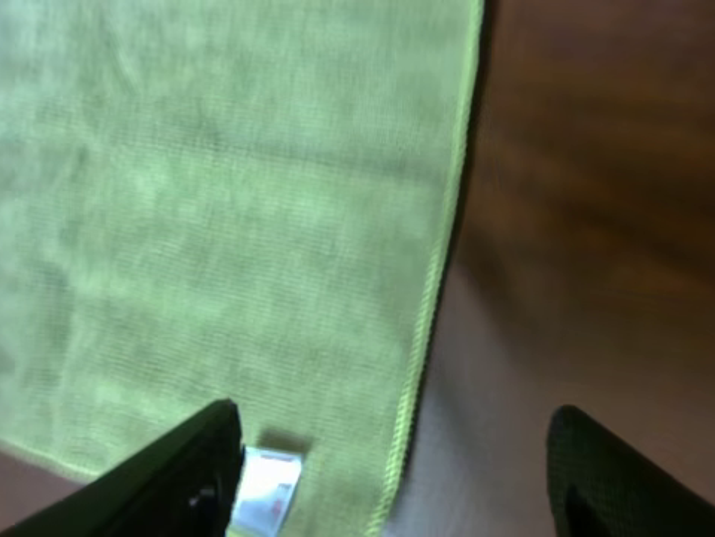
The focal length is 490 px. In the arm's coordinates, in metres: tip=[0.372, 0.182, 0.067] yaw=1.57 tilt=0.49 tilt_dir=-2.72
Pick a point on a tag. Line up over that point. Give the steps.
Tag: pixel (271, 467)
Going straight down, the gripper lands at: (439, 370)
Gap right in the picture ≈ -0.063 m
Gap up in the picture ≈ -0.040 m
Picture right, in the arm's axes = (cos(yaw), sin(yaw)) = (cos(1.57), sin(1.57)) = (0.001, 1.000)
Picture up, in the arm's axes = (-sin(yaw), cos(yaw)) = (-1.000, 0.001)
Move = gap right · picture right + gap up · picture up = -0.063 · (0.001, 1.000) + (-0.040) · (-1.000, 0.001) = (0.040, -0.063) m
Target = tip + move = (0.372, 0.182) + (0.040, -0.063) = (0.412, 0.119) m
Distance to move = √(0.040² + (-0.063)²) = 0.075 m
Lined up before moving (within 0.02 m)? 0.075 ≥ 0.02, so no
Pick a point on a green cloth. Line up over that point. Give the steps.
Green cloth: pixel (192, 154)
Going straight down, the gripper lands at: (439, 370)
Gap right in the picture ≈ -0.097 m
Gap up in the picture ≈ 0.080 m
Picture right, in the arm's axes = (cos(yaw), sin(yaw)) = (cos(1.57), sin(1.57)) = (0.001, 1.000)
Picture up, in the arm's axes = (-sin(yaw), cos(yaw)) = (-1.000, 0.001)
Move = gap right · picture right + gap up · picture up = -0.097 · (0.001, 1.000) + 0.080 · (-1.000, 0.001) = (-0.080, -0.097) m
Target = tip + move = (0.372, 0.182) + (-0.080, -0.097) = (0.292, 0.085) m
Distance to move = √((-0.080)² + (-0.097)²) = 0.126 m
Lined up before moving (within 0.02 m)? 0.126 ≥ 0.02, so no
